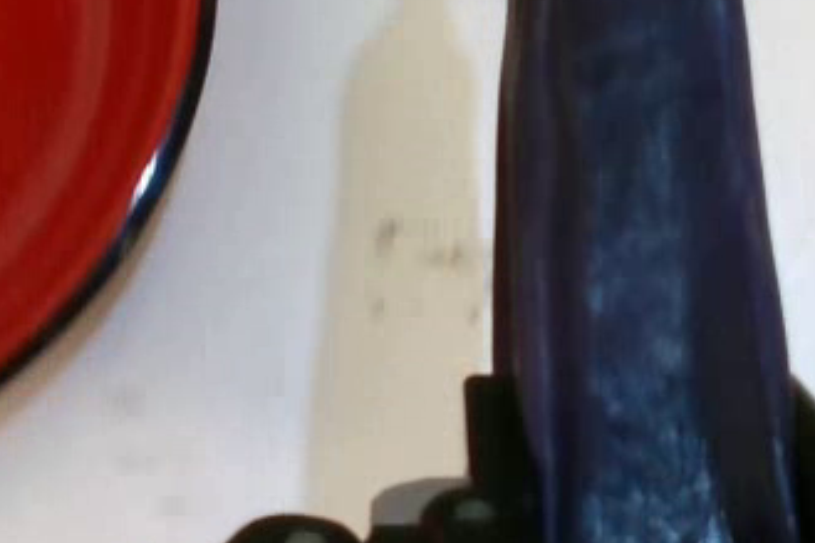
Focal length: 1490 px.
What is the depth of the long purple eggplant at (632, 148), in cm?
16.4
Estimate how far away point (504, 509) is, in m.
0.134
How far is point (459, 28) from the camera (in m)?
0.362
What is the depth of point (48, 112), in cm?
34.4
